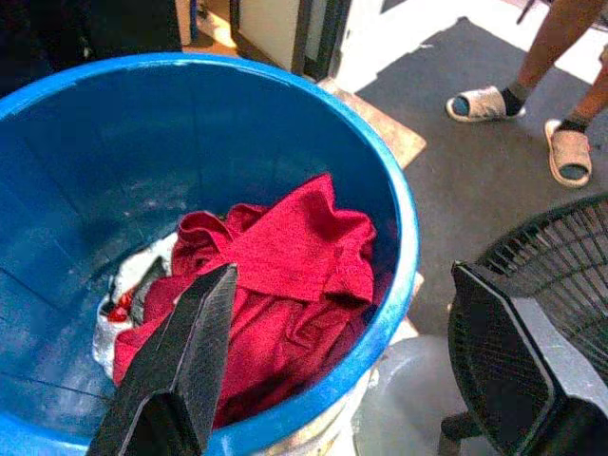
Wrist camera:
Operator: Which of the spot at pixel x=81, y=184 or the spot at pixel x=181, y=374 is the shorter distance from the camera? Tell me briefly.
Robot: Looks like the spot at pixel x=181, y=374.
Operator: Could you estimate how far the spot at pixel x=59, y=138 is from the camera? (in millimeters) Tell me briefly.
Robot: Maybe 305 millimeters.
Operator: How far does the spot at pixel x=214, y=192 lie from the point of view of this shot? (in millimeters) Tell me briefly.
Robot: Looks like 454 millimeters.
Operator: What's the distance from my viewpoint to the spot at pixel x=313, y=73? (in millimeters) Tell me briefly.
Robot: Estimated at 1186 millimeters.
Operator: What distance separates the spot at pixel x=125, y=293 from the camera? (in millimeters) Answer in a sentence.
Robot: That's 433 millimeters.
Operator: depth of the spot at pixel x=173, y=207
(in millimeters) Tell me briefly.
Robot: Depth: 460 millimeters.
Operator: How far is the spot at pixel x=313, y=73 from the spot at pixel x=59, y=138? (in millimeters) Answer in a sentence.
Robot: My estimate is 993 millimeters.
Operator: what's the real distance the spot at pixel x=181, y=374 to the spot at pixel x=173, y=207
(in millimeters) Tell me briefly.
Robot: Roughly 414 millimeters in a straight line.
